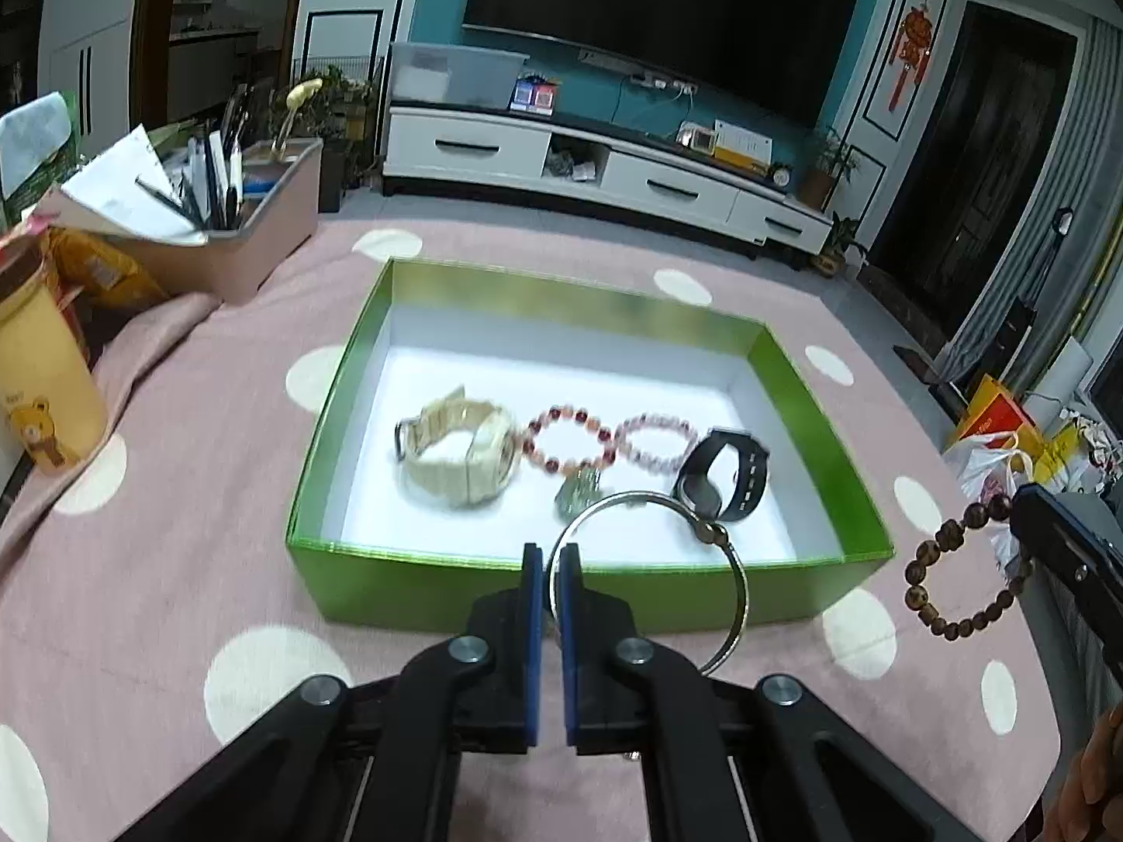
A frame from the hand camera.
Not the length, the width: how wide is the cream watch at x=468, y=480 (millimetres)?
60
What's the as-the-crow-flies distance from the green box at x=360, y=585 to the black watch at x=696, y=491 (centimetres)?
20.4
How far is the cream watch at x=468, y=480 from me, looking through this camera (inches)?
9.1
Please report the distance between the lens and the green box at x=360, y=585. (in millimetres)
159
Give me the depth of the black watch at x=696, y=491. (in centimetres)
28.3
